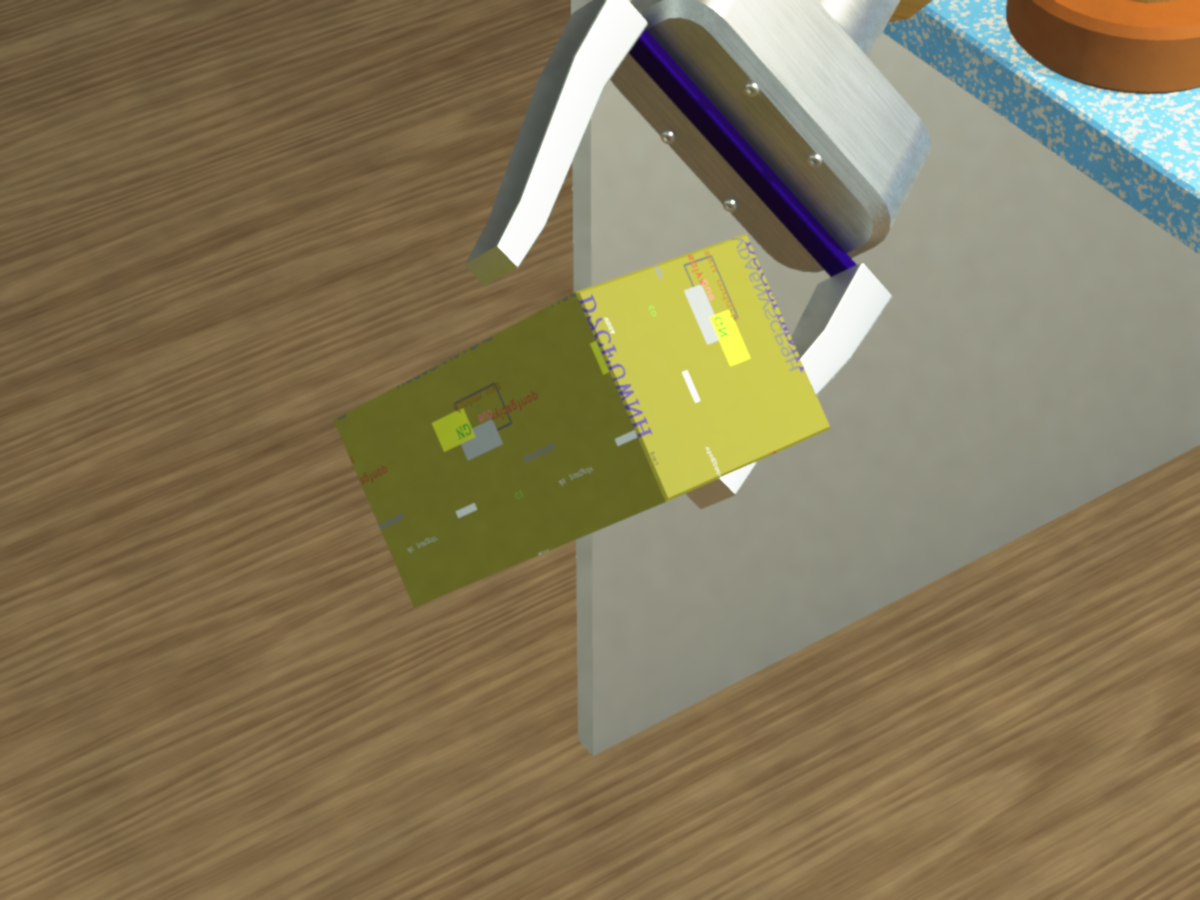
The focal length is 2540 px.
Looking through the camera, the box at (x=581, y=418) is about 2.4 feet away.
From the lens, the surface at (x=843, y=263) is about 3.0 feet away.
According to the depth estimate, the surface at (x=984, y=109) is 5.6 feet from the camera.
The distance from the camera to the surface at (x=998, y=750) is 6.2 feet.
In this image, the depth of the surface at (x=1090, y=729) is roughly 6.2 feet.
